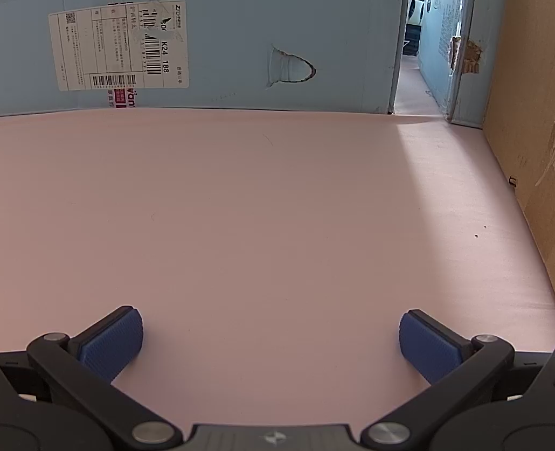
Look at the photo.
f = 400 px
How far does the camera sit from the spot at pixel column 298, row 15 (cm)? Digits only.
27.4
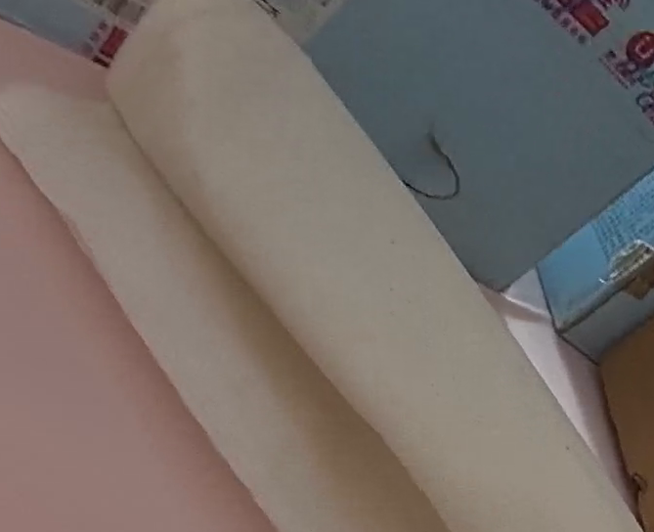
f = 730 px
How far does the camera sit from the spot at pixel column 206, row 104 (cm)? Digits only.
22.9
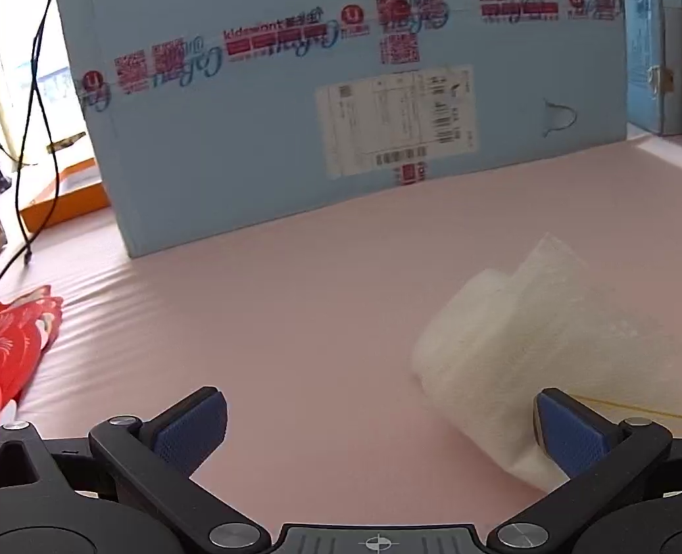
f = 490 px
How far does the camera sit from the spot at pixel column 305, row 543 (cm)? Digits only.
5.7
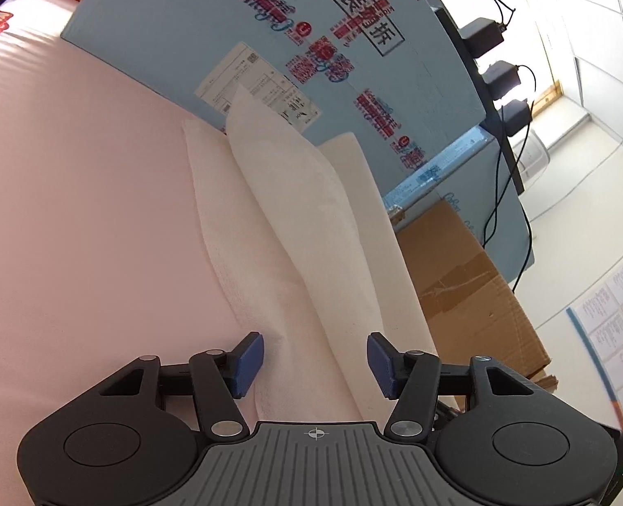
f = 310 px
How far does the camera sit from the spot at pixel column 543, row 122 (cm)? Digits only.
195.8
